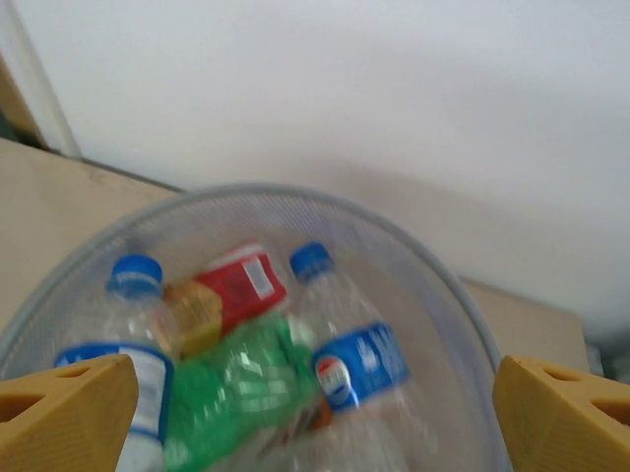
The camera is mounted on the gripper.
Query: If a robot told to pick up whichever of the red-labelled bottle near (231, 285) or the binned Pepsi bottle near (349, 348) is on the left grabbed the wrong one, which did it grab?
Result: The binned Pepsi bottle
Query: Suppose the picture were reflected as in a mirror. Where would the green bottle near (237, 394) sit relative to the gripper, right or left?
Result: Right
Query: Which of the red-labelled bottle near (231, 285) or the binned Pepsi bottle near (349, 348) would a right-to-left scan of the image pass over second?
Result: The red-labelled bottle
